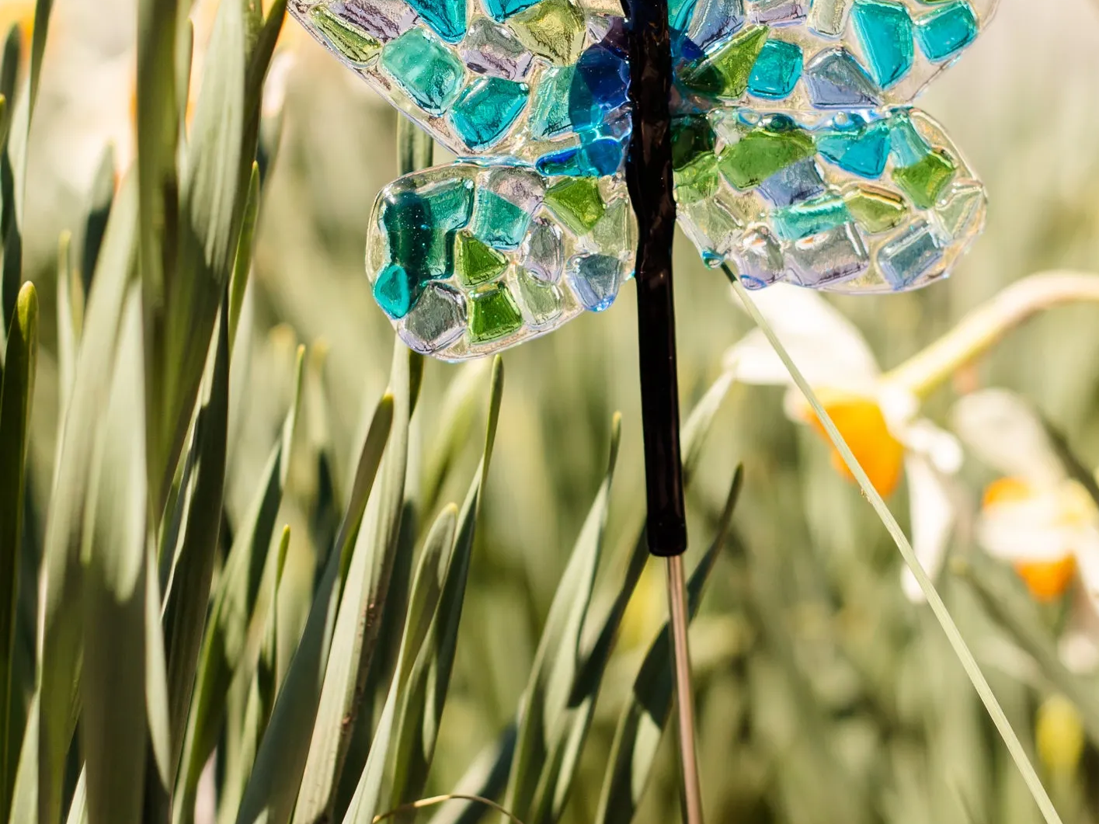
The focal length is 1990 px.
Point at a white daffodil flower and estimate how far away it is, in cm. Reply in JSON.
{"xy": [857, 412], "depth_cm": 46.3}
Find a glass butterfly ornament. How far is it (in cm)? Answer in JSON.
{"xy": [734, 101], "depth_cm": 35.8}
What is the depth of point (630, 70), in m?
0.347
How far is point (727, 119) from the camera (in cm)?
35.9
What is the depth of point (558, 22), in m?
0.347
